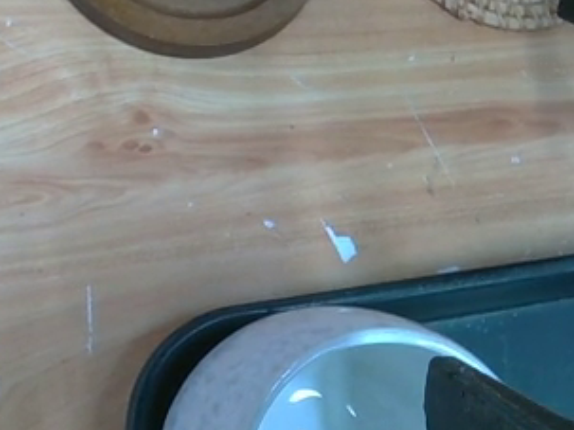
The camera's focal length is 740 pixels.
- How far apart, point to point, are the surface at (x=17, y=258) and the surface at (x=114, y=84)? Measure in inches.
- around 2.8 in
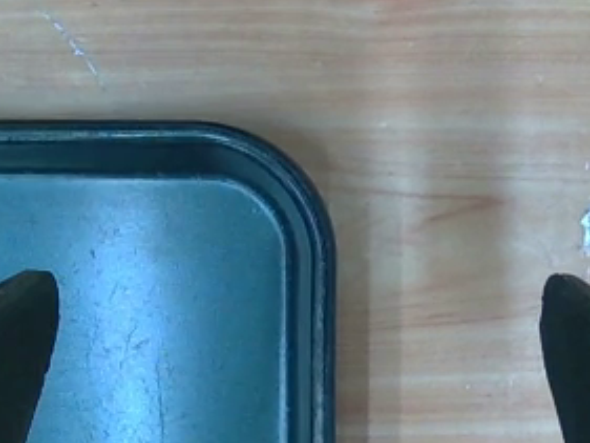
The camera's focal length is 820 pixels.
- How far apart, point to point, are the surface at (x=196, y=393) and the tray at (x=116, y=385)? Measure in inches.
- around 1.0 in
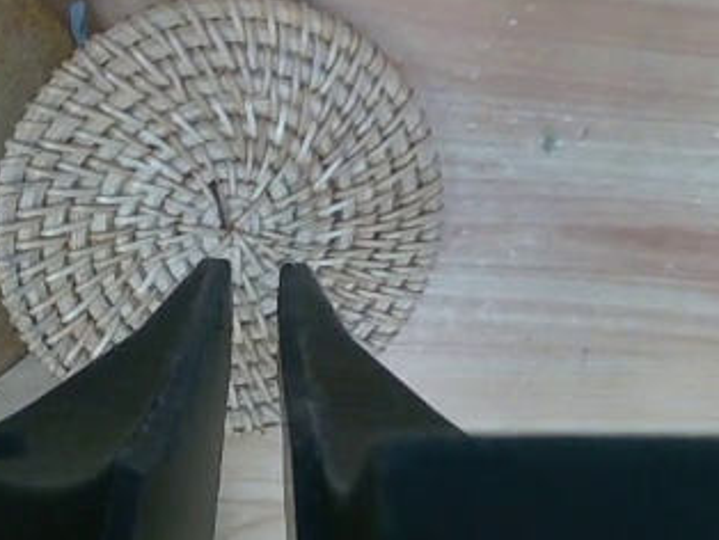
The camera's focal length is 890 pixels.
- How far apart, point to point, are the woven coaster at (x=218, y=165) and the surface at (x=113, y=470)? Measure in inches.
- around 5.1 in
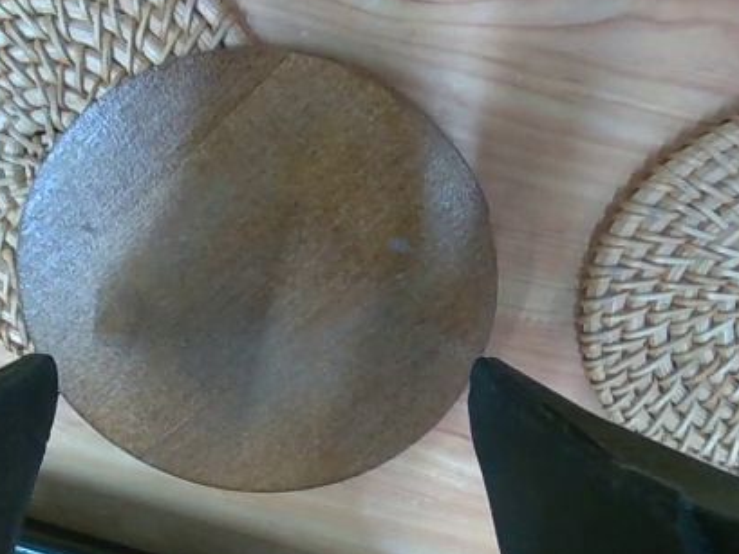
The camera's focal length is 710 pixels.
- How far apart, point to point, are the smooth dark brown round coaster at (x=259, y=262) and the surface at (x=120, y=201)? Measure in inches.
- around 1.3 in
